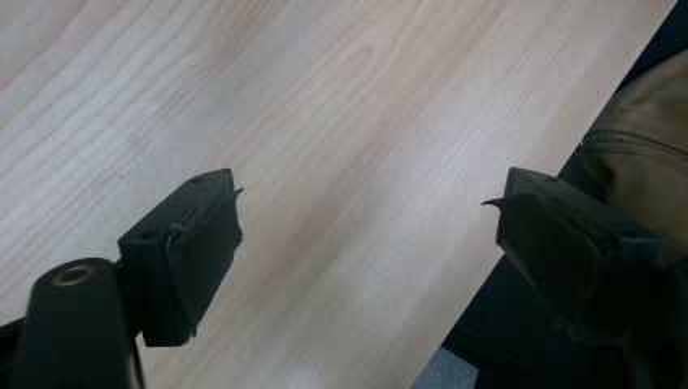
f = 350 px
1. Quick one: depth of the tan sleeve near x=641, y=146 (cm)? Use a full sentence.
Relative to the camera, the tan sleeve near x=641, y=146 sits at a depth of 25.6cm.
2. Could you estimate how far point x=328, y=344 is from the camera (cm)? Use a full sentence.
Point x=328, y=344 is at a depth of 17.5cm.
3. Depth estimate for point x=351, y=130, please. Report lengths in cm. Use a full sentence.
Measured from the camera, point x=351, y=130 is 18.4cm away.
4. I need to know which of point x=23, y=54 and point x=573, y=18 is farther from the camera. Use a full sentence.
Of point x=23, y=54 and point x=573, y=18, the one sitting further away is point x=573, y=18.
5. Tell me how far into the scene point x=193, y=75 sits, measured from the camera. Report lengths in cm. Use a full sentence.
From the lens, point x=193, y=75 is about 17.4cm away.
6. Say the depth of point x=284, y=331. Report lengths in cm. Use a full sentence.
From the lens, point x=284, y=331 is about 17.2cm away.
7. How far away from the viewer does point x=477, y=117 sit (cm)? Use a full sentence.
The camera is separated from point x=477, y=117 by 19.4cm.
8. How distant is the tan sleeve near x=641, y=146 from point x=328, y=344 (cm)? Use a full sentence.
distance from point x=328, y=344 to the tan sleeve near x=641, y=146 is roughly 26.4cm
